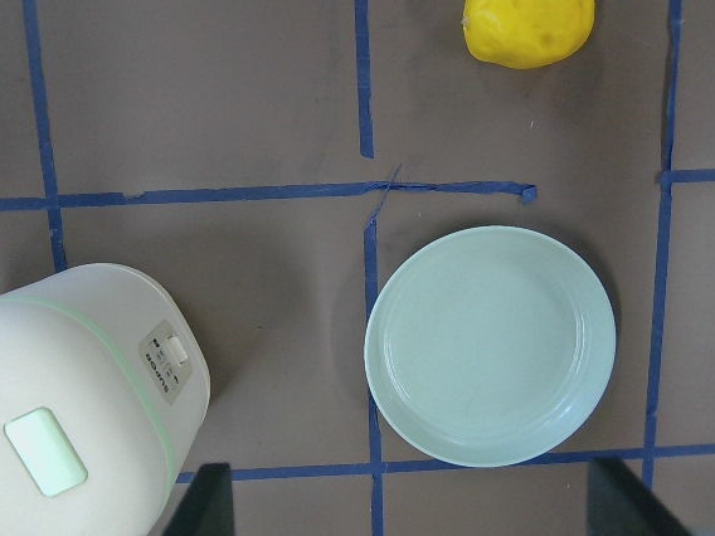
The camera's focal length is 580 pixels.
**How far from the camera would you say the small switch panel at 165,360 is?
(a) 37.9 cm (b) 27.0 cm**
(a)

**Can you tell how far the point at 437,428 is from the camera?
(a) 99.8 cm (b) 48.5 cm**
(b)

**Camera-to-point at 30,181 range?
(a) 70.3 cm (b) 45.1 cm (c) 28.9 cm (d) 109.5 cm**
(b)

